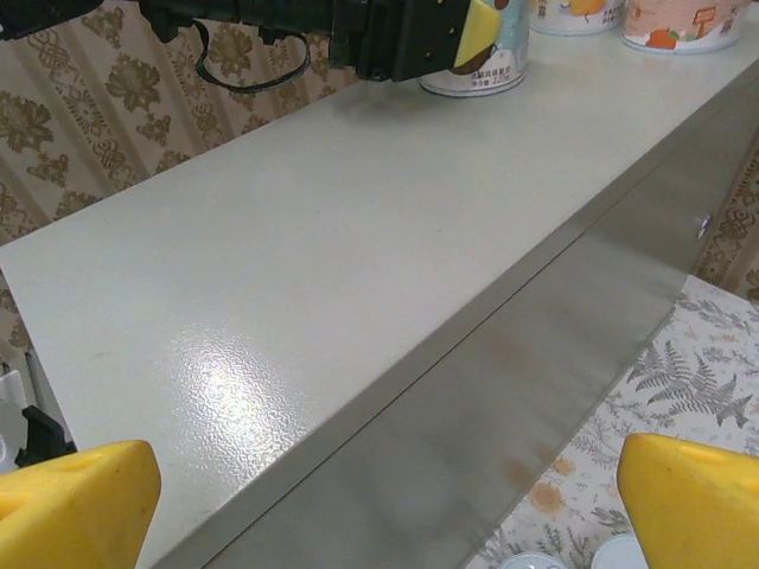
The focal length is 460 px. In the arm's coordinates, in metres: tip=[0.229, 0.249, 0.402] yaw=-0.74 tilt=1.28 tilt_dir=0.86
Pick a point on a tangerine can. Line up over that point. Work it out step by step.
Tangerine can: pixel (560, 18)
Going straight down, the gripper lands at: (405, 531)
Offset right in the picture: about 0.141 m
Offset up in the picture: about 0.359 m
Picture right, in the arm's axes = (cos(yaw), sin(yaw)) = (cos(-0.74), sin(-0.74)) = (0.738, -0.674)
Picture up, in the arm's axes = (-sin(yaw), cos(yaw)) = (0.674, 0.738)
Move = offset right * picture right + offset up * picture up = 0.141 * (0.738, -0.674) + 0.359 * (0.674, 0.738) = (0.346, 0.170) m
Goal = tip + move = (0.229, 0.249) + (0.346, 0.170) = (0.575, 0.419) m
Length of the move = sqrt(0.346^2 + 0.170^2) = 0.386 m
Lined up before the move (within 0.02 m)? 0.386 >= 0.02, so no
